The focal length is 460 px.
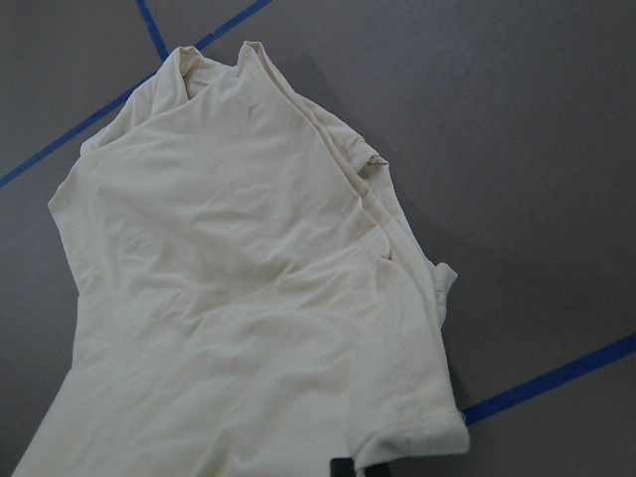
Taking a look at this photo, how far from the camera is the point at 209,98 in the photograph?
0.420 metres

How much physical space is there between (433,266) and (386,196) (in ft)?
0.237

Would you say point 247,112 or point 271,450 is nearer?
point 271,450

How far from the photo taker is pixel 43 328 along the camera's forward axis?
0.436m

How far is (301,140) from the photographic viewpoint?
379 millimetres

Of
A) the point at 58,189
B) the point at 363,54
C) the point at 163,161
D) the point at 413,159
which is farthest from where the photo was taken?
the point at 58,189

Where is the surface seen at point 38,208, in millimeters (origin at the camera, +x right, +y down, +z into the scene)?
(-287, -29, 468)

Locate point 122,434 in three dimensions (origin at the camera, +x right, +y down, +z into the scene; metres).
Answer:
(-0.146, 0.147, 0.342)

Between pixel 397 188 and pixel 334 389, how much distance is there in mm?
157

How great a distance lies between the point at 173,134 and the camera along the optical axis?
1.381 feet

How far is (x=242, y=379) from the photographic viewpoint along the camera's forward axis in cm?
32.4

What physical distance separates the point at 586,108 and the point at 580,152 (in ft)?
0.109

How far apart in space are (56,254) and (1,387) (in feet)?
0.444

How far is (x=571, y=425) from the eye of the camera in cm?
29.0

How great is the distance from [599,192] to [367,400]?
0.214m

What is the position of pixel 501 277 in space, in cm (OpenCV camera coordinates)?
(12.7, 2.8, 32.0)

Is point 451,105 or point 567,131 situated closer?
point 567,131

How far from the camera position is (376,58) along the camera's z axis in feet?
1.264

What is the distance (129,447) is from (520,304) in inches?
11.63

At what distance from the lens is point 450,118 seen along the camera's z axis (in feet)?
1.163

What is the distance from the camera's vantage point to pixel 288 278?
0.351 metres

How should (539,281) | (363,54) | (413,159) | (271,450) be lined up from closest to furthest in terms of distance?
(271,450) < (539,281) < (413,159) < (363,54)

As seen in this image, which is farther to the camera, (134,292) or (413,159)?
(134,292)
